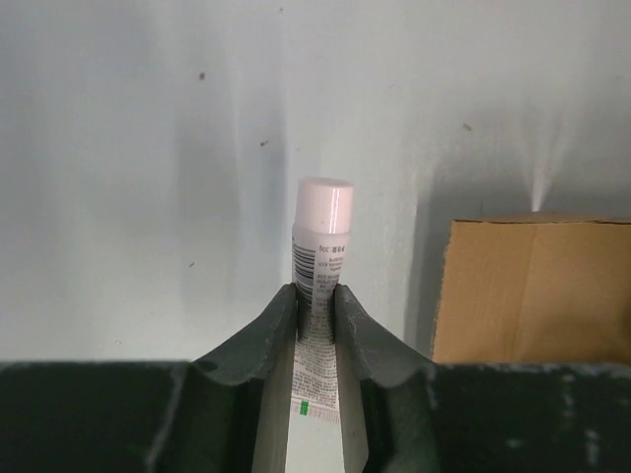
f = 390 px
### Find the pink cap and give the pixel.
x=323, y=206

